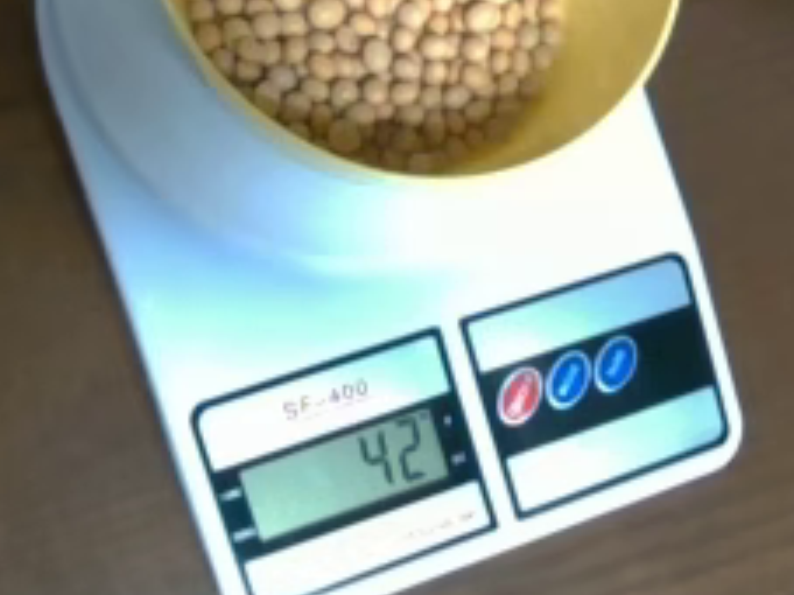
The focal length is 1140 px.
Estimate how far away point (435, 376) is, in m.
0.29
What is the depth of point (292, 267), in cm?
27.6
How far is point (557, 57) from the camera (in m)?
0.28
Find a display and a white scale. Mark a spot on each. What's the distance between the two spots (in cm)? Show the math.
Display: pixel (358, 470), depth: about 29.1 cm
White scale: pixel (435, 355), depth: about 29.4 cm
Offset across the image: about 3.6 cm
Depth offset = 29.4 - 29.1 = 0.3 cm
Straight-line distance = sqrt(offset across the image^2 + depth offset^2) = sqrt(3.6^2 + 0.3^2) = 3.6 cm
